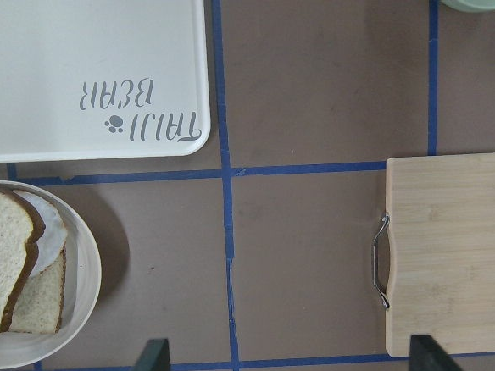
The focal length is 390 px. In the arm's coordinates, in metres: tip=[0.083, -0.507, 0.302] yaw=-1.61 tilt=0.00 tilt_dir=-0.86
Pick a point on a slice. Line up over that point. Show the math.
Slice: at (40, 304)
Where the gripper would land: (268, 229)
Offset right in the picture ≈ -0.266 m
Offset up in the picture ≈ -0.080 m
Picture right, in the arm's axes = (cos(yaw), sin(yaw)) = (cos(-1.61), sin(-1.61)) = (-0.039, -0.999)
Picture up, in the arm's axes = (-sin(yaw), cos(yaw)) = (0.999, -0.039)
Move = offset right · picture right + offset up · picture up = -0.266 · (-0.039, -0.999) + (-0.080) · (0.999, -0.039) = (-0.070, 0.269) m
Goal = tip + move = (0.083, -0.507) + (-0.070, 0.269) = (0.013, -0.238) m
Distance to move = √((-0.070)² + 0.269²) = 0.278 m
Already lined up (within 0.02 m)? 0.278 ≥ 0.02, so no
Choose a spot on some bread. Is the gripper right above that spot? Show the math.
Bread: at (13, 224)
Where the gripper would land: (268, 229)
Offset right in the picture ≈ -0.268 m
Offset up in the picture ≈ 0.019 m
Picture right, in the arm's axes = (cos(yaw), sin(yaw)) = (cos(-1.61), sin(-1.61)) = (-0.039, -0.999)
Picture up, in the arm's axes = (-sin(yaw), cos(yaw)) = (0.999, -0.039)
Move = offset right · picture right + offset up · picture up = -0.268 · (-0.039, -0.999) + 0.019 · (0.999, -0.039) = (0.029, 0.267) m
Goal = tip + move = (0.083, -0.507) + (0.029, 0.267) = (0.112, -0.240) m
Distance to move = √(0.029² + 0.267²) = 0.269 m
Lined up (within 0.02 m)? 0.269 ≥ 0.02, so no
